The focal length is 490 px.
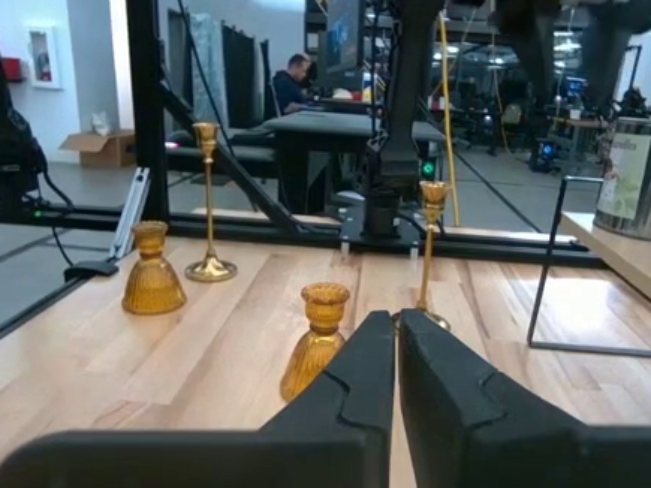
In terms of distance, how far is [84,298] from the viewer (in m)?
0.566

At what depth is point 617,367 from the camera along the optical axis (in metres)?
0.463

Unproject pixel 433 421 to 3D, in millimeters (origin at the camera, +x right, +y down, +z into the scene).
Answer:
(17, 28, 75)

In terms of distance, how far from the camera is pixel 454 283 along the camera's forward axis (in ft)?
2.145

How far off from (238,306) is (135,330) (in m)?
0.113

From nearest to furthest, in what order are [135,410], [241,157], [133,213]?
[135,410] → [133,213] → [241,157]

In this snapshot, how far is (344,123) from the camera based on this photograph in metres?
1.276

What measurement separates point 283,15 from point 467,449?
235.58 inches

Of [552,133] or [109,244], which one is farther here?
[552,133]

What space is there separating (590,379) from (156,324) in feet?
1.429

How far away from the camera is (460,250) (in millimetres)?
757

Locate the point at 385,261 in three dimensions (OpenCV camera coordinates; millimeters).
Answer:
(91, 26, 726)

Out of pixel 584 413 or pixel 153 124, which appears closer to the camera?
pixel 584 413

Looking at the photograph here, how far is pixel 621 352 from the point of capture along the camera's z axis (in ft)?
1.608

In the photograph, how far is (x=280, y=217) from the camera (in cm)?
76.9

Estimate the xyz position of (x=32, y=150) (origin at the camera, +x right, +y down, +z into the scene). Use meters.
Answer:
(-0.455, -0.146, 0.775)

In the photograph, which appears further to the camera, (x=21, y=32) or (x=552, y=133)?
(x=552, y=133)

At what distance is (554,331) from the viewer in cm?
53.0

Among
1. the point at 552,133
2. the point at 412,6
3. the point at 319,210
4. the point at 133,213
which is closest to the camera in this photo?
the point at 412,6

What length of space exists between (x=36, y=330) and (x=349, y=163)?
37.21 inches

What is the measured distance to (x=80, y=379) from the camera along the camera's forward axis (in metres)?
0.418

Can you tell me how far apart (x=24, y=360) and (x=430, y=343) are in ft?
1.538

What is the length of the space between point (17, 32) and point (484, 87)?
507.7cm
